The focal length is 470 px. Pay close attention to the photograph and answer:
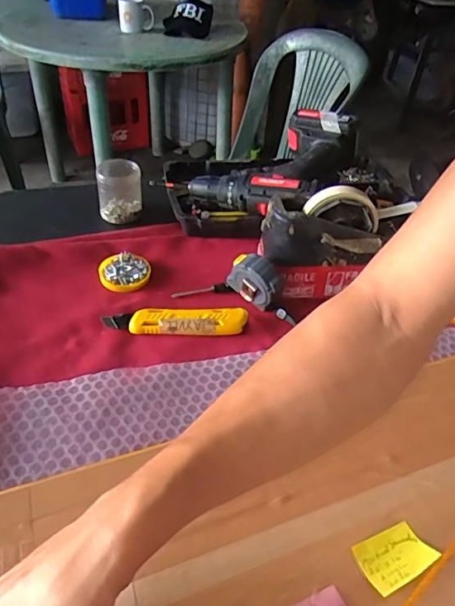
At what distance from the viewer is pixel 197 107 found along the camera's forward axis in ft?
7.757

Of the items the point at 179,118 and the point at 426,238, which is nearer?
the point at 426,238

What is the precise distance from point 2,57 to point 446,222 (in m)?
2.627

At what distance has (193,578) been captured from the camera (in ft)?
1.072

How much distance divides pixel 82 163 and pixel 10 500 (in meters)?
2.357

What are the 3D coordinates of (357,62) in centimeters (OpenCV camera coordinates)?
(34.7, -64.1, 119.3)

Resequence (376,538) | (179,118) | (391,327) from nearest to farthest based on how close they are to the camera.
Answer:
(391,327)
(376,538)
(179,118)

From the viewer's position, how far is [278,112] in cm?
237.5

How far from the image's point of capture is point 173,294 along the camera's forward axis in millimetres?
564

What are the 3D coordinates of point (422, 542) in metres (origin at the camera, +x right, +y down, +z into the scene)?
(0.141, 0.173, 0.348)

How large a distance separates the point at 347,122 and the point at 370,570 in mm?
559

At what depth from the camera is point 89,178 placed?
7.824ft

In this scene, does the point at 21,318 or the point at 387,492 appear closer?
the point at 387,492

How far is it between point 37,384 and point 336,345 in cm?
29.2

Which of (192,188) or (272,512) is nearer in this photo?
(272,512)

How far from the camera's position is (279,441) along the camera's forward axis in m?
0.281

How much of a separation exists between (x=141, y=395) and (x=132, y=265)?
194 millimetres

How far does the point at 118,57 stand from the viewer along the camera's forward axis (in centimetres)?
136.6

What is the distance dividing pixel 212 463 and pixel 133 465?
0.435ft

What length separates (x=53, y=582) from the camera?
0.232 m

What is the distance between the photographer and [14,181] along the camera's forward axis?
2.272 meters

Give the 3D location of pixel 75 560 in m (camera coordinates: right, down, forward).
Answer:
(-0.073, 0.123, 0.234)

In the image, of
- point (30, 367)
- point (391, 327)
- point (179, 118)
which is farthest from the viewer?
point (179, 118)
